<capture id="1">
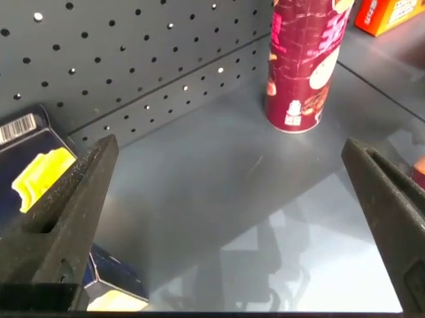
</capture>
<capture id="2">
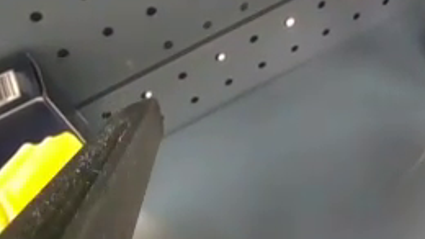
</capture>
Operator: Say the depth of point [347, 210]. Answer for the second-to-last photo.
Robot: 279 mm.
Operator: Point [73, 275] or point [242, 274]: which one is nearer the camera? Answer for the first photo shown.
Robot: Point [73, 275] is in front.
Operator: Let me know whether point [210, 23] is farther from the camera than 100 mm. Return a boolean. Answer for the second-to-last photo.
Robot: True
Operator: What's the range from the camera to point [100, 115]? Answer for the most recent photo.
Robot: 327 mm.
